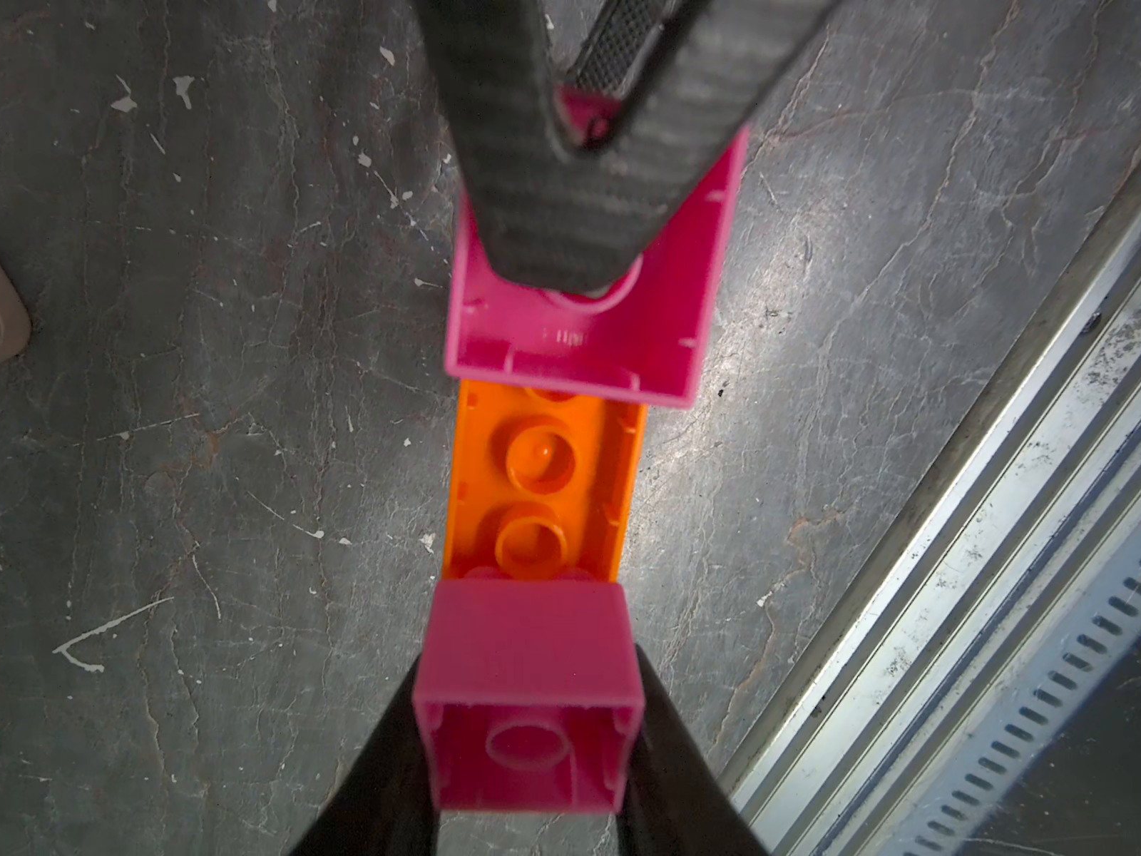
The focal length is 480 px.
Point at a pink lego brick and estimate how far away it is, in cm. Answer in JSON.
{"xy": [527, 697], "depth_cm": 6.4}
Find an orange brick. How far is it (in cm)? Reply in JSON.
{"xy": [546, 450], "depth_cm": 8.5}
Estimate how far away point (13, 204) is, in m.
0.191
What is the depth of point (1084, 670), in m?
0.239
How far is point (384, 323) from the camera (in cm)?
20.2
